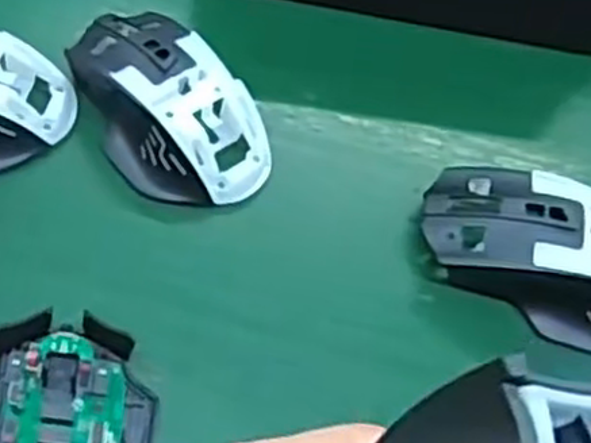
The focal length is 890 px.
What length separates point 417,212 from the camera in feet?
1.405

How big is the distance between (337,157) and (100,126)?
0.115 metres

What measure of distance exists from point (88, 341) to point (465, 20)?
1.003 feet

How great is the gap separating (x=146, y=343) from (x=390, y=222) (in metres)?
0.128

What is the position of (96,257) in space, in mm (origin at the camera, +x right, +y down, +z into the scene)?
(-87, 16, 385)

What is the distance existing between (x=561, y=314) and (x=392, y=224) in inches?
3.12

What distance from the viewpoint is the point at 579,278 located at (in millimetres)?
406

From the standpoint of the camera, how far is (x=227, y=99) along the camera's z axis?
16.37 inches

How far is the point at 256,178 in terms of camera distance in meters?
0.421

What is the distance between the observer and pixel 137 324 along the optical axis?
1.232 ft

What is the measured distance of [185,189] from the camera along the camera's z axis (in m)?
0.407

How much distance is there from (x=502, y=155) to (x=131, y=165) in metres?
0.186

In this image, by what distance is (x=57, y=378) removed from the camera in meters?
0.351

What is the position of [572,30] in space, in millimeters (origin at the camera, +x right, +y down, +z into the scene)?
(151, -107, 514)

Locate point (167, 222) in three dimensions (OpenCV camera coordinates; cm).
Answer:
(-5.8, 0.1, 40.2)

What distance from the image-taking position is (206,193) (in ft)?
1.337

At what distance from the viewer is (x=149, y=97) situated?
397mm
